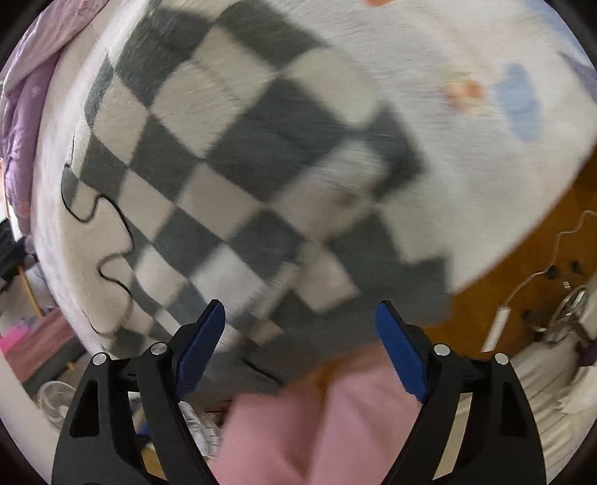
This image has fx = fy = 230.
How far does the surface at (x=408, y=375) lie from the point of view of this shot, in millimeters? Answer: Approx. 75 mm
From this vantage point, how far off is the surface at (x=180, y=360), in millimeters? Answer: Approx. 70 mm
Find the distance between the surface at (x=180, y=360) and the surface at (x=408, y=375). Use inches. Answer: Approx. 3.7 in
